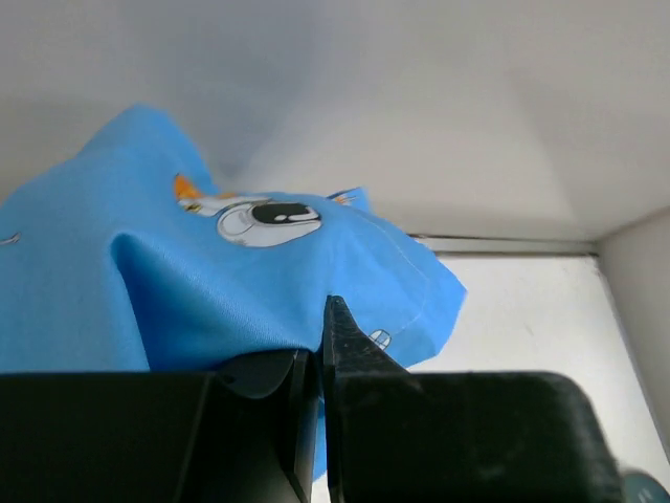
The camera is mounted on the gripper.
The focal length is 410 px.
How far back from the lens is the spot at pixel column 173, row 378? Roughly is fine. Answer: ~0.03 metres.
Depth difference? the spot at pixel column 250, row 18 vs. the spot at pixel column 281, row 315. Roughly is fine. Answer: ~0.10 metres.
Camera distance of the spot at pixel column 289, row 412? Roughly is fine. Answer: ~0.07 metres.
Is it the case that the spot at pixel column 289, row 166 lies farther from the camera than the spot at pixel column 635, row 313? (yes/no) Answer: No.
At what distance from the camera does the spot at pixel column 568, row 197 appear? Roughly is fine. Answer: ~0.54 metres.
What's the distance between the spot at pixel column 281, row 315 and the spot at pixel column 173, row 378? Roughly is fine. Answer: ~0.08 metres.
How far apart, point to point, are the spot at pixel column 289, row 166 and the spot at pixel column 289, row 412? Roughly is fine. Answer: ~0.31 metres.
